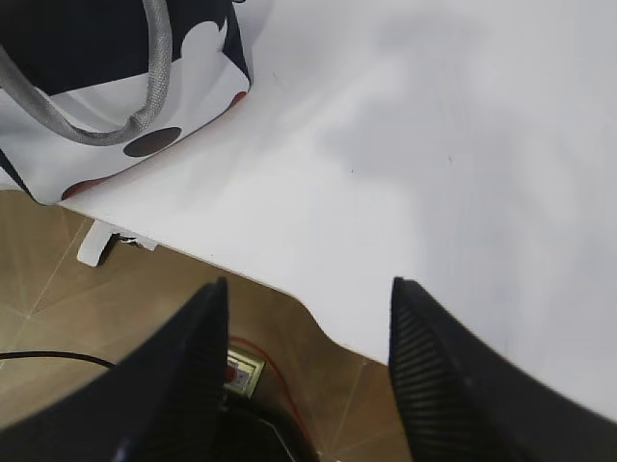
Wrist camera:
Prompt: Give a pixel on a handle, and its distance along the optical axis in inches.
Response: x=157, y=83, 14 in

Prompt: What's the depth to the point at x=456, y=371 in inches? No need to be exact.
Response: 3 in

